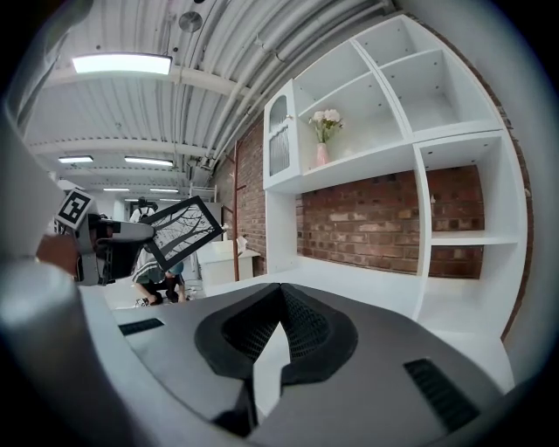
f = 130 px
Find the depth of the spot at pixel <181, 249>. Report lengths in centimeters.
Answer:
The depth is 23 centimeters.
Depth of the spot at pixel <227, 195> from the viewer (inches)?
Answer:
It's roughly 97 inches from the lens.
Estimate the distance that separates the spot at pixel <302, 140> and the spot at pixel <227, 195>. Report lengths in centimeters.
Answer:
Estimated: 222 centimeters.
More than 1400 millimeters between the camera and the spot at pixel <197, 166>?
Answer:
Yes
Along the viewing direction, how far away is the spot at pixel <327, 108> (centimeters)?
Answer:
48 centimeters, roughly.
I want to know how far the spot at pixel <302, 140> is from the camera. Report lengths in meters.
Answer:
0.56 meters.
